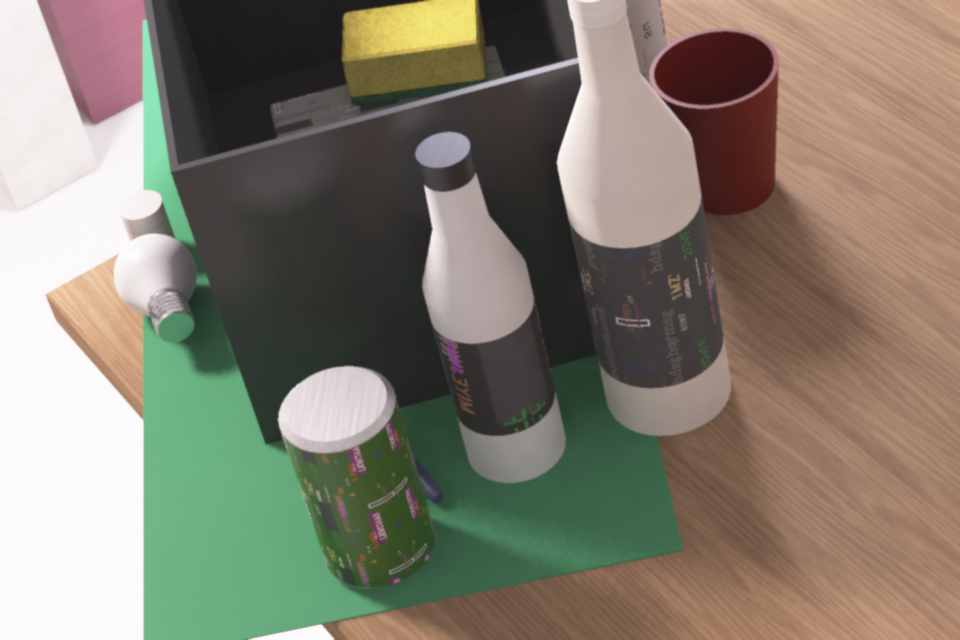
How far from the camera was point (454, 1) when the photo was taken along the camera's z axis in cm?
167.1

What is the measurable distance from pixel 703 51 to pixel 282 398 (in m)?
0.358

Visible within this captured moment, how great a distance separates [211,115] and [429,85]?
191 millimetres

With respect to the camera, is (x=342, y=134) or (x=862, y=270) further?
(x=862, y=270)

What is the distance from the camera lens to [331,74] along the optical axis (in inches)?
69.59

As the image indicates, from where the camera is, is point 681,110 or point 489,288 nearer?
point 489,288

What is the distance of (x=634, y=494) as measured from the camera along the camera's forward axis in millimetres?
1411

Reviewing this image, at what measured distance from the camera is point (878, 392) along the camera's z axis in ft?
4.713

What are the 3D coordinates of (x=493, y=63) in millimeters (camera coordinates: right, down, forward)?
(9, -177, 1671)

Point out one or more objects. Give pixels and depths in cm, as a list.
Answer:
- cup [729,127]: 151.7 cm
- bottle [640,237]: 133.6 cm

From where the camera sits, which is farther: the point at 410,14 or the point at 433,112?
the point at 410,14

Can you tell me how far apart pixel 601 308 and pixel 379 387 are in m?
0.142

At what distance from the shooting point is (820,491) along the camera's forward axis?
1.387m

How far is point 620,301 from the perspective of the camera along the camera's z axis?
1.372 meters

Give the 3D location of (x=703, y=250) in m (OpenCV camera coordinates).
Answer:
(0.127, -0.039, 1.373)

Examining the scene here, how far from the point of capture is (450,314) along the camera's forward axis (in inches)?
53.12

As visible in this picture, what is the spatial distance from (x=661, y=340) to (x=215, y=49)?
513 mm

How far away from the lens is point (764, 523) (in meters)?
1.377
